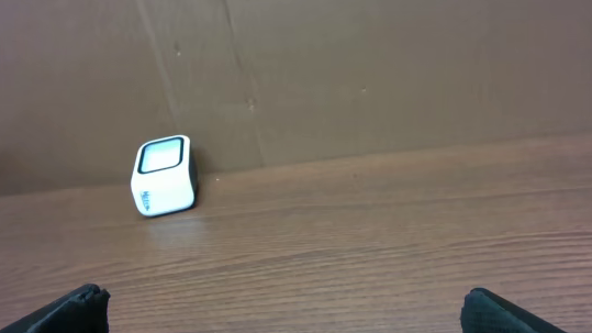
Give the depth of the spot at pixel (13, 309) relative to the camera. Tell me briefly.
40.7 centimetres from the camera.
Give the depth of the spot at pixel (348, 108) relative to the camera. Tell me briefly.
59.4 centimetres from the camera.
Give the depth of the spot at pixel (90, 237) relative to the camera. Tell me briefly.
52.9 centimetres from the camera.
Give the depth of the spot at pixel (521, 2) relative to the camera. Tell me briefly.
49.5 centimetres from the camera.
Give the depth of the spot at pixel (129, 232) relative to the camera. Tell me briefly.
52.6 centimetres from the camera.
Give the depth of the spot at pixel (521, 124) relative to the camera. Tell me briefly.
56.7 centimetres from the camera.
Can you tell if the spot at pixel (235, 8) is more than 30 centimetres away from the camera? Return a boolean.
true
